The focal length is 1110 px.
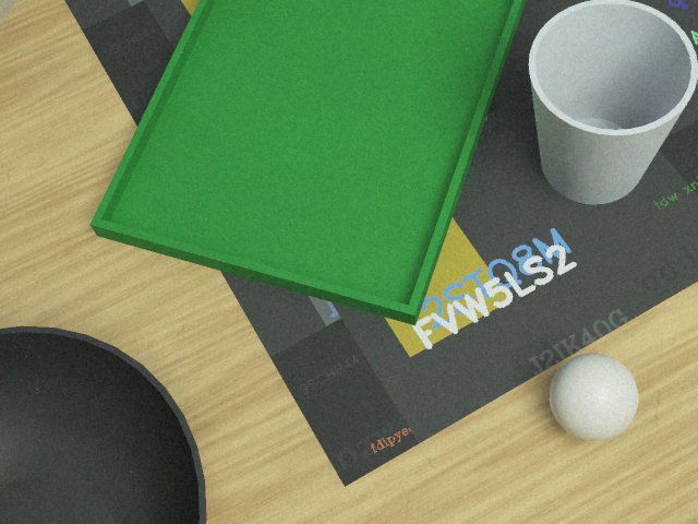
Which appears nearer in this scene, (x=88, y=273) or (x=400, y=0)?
(x=88, y=273)

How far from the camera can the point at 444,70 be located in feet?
2.005

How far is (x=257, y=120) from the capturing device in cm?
60.7

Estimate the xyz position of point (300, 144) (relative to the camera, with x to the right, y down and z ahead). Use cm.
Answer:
(-2.6, -6.3, 59.8)

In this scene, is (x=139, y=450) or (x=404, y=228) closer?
(x=139, y=450)

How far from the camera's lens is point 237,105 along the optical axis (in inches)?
24.12

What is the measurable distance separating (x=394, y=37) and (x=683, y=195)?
182 millimetres

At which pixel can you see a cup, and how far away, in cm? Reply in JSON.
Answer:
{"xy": [606, 88], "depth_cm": 56.9}

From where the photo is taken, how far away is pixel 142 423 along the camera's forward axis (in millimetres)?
512

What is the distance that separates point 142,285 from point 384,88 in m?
0.170

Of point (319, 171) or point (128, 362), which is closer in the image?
point (128, 362)

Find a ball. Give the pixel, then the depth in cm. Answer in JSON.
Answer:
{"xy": [593, 396], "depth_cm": 48.7}

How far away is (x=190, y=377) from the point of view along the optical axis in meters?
0.549

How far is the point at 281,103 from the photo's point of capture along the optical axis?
61.1cm

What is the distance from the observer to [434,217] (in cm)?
57.2

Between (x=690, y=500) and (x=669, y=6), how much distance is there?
280 millimetres

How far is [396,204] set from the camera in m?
0.577

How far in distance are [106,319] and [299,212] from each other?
0.113 meters

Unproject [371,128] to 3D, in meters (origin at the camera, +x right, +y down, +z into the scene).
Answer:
(0.012, -0.072, 0.599)
